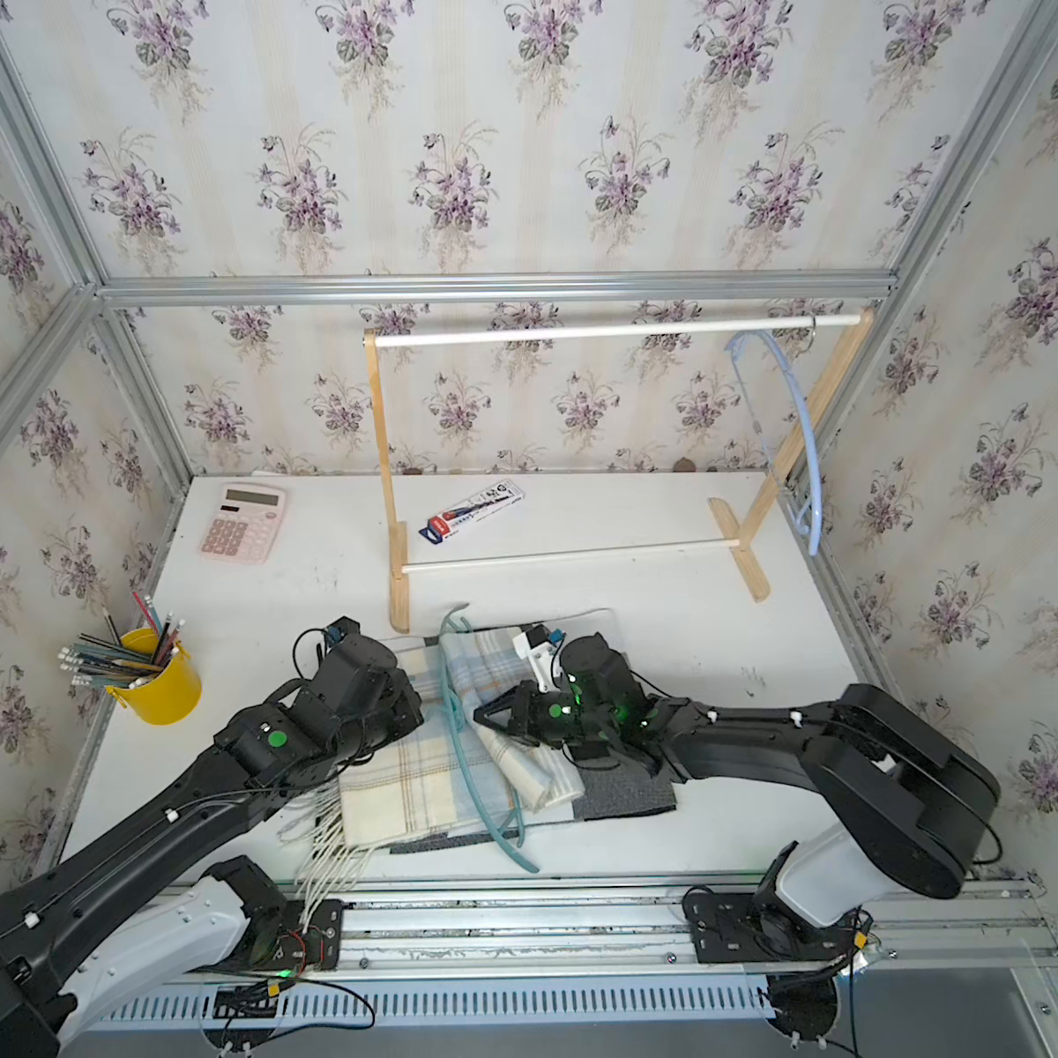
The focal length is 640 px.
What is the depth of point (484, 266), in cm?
97.9
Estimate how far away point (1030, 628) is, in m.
0.787
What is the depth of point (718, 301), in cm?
102.3
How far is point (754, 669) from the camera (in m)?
0.977
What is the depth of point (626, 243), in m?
0.952
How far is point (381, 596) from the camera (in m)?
1.061
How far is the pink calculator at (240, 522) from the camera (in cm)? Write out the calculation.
True size ~ 13.5 cm
Edge pixels: (236, 559), (245, 485)
Size in pixels = sqrt((245 - 236)**2 + (559 - 485)**2) = 75 px
Depth = focal length * true size / size in pixels = 640 * 13.5 / 75 = 115.2 cm
